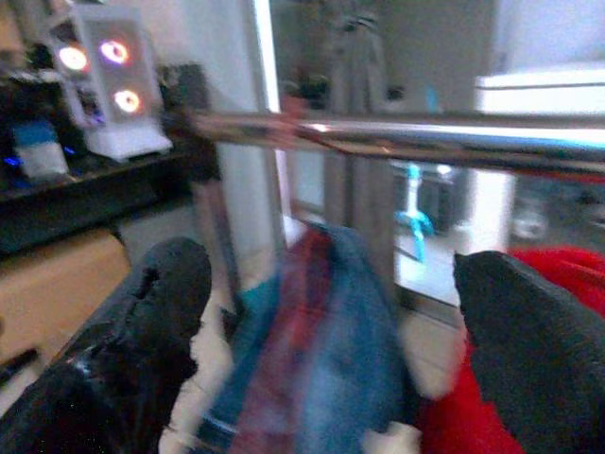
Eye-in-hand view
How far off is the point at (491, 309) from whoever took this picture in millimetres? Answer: 87
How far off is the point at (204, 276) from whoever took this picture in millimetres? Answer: 96
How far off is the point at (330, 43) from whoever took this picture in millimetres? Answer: 973
